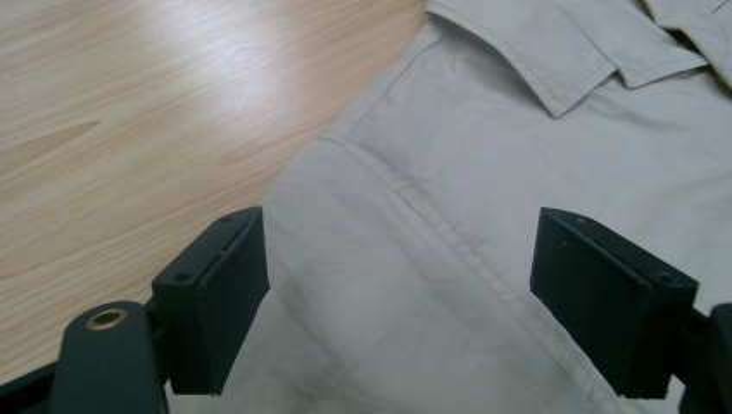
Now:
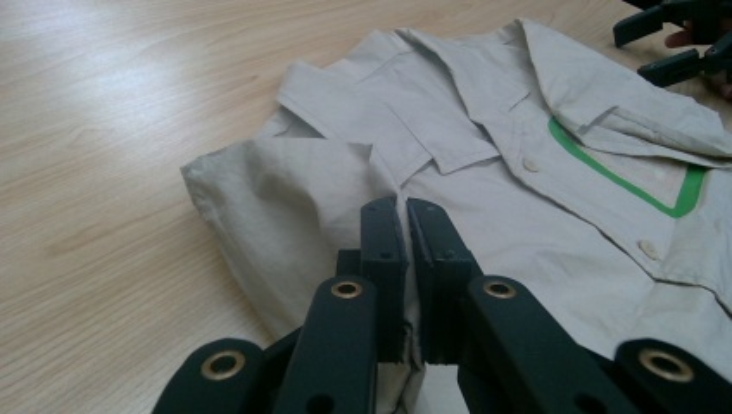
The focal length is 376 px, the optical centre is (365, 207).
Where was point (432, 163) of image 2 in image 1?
[616, 75]
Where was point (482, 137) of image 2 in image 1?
[678, 44]
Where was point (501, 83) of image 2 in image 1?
out of view
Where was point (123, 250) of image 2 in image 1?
[291, 161]
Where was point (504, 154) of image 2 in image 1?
[716, 62]
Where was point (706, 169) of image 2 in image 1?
out of view
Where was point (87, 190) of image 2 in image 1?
[249, 104]
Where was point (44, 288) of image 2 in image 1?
[225, 193]
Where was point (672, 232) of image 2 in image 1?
out of view
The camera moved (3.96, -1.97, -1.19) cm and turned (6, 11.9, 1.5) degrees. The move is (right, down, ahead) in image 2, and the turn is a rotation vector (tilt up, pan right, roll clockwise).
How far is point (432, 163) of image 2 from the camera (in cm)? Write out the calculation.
Match in image 1: (616, 75)
Lens distortion: small
With the camera's turn undone = (616, 75) rotated by (-6, -11.9, -1.5) degrees = (508, 124)
Disparity in x = 508 - 432 = 76 px
Pixels from centre = 508 - 365 = 143 px
Depth = (focal length * move right - pixels from centre * move ahead) / disparity = (376 * 3.96 - 143 * (-1.19)) / 76 = (1488.96 - (-170.17)) / 76 = 1659.13 / 76 = 21.8 cm
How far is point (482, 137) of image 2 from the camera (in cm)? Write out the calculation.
Match in image 1: (678, 44)
Lens distortion: small
With the camera's turn undone = (678, 44) rotated by (-6, -11.9, -1.5) degrees = (553, 100)
Disparity in x = 553 - 482 = 71 px
Pixels from centre = 553 - 365 = 188 px
Depth = (focal length * move right - pixels from centre * move ahead) / disparity = (376 * 3.96 - 188 * (-1.19)) / 71 = (1488.96 - (-223.72)) / 71 = 1712.68 / 71 = 24.1 cm
